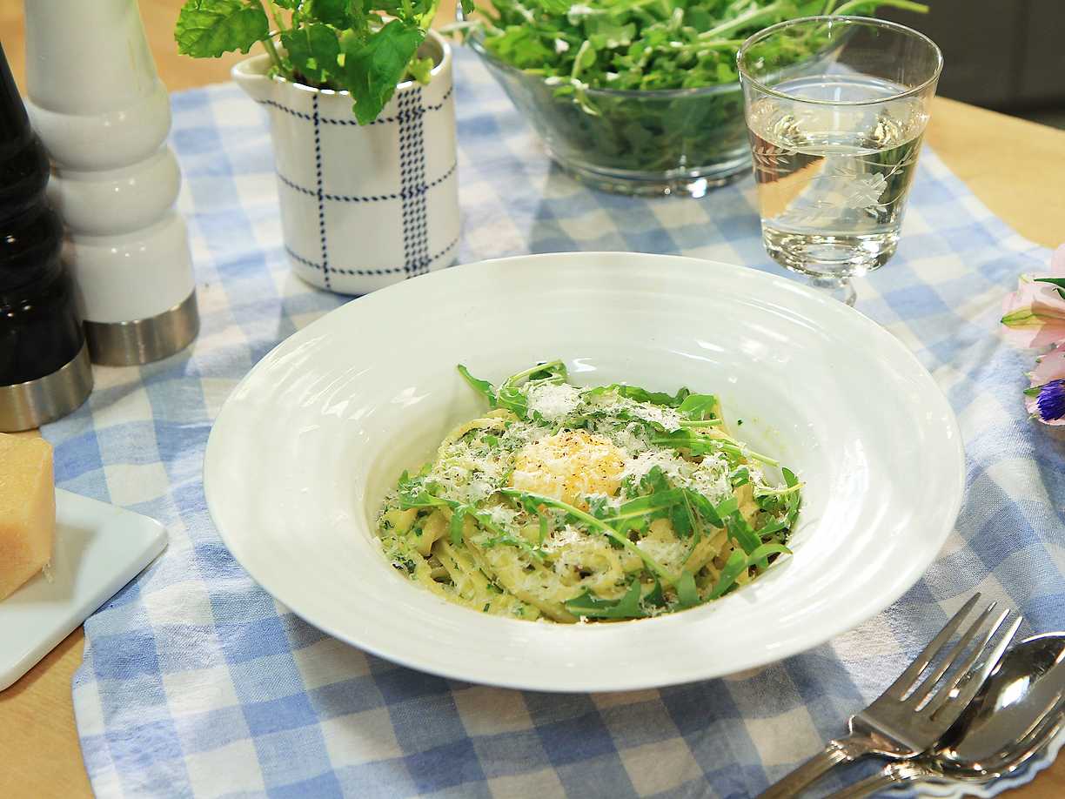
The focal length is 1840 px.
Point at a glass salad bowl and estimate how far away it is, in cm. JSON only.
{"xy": [632, 131], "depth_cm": 89.0}
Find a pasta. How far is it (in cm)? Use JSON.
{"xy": [588, 505], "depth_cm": 66.6}
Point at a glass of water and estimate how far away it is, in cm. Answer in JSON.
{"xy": [836, 139], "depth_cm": 76.7}
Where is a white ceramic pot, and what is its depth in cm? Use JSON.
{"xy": [363, 178], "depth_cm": 81.2}
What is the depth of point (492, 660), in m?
0.60
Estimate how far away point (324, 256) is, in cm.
84.1
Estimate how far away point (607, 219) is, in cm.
91.1
